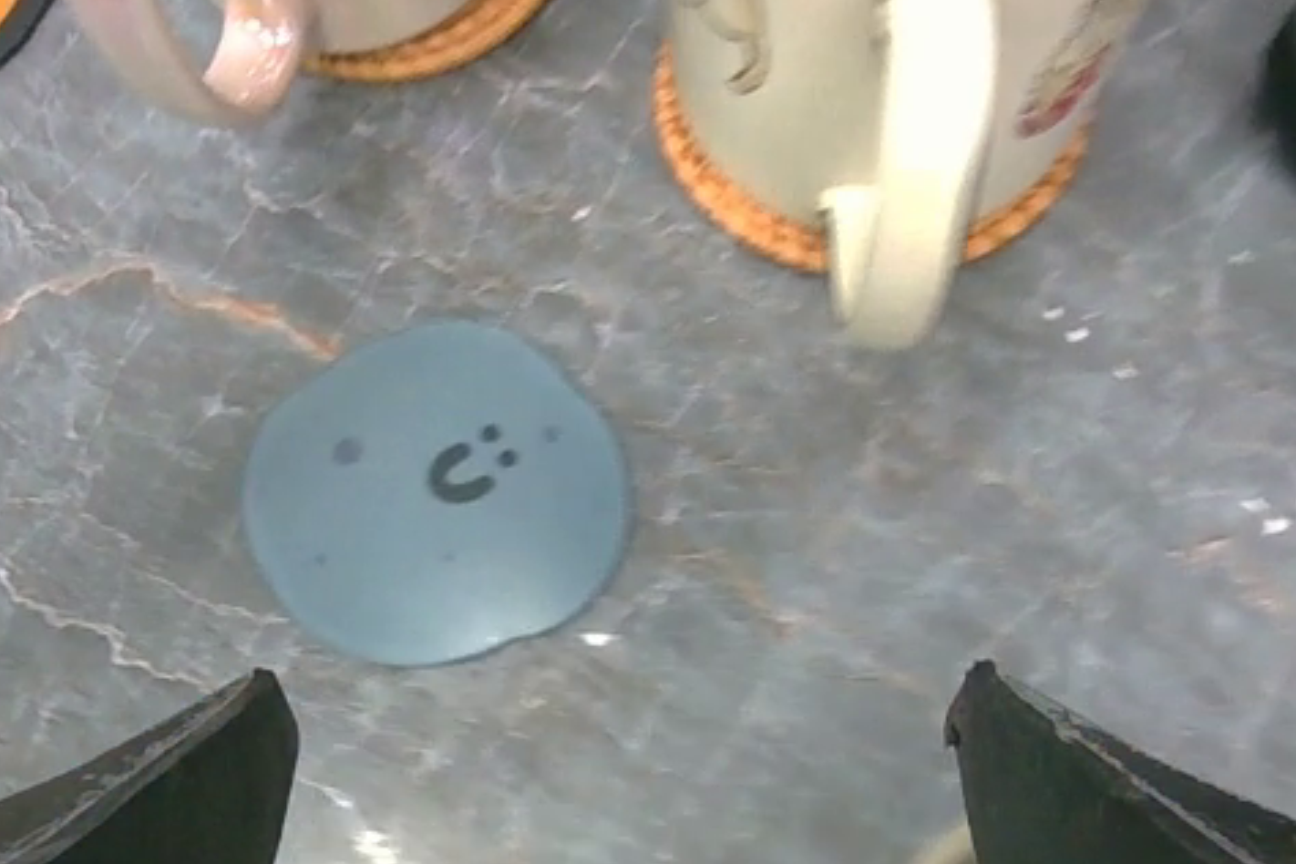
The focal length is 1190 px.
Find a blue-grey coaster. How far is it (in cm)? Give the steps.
Pixel: (433, 468)
Edges: (255, 560), (613, 432)
Apparent size = sqrt((613 - 255)**2 + (560 - 432)**2) = 380 px
Real size ~ 8.7 cm
Distance = focal length * real size / apparent size = 1190 * 8.7 / 380 = 27.2 cm
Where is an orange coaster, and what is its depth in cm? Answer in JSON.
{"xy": [788, 241], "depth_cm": 27.8}
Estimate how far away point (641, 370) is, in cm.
27.8
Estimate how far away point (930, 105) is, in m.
0.180
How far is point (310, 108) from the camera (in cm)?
30.3
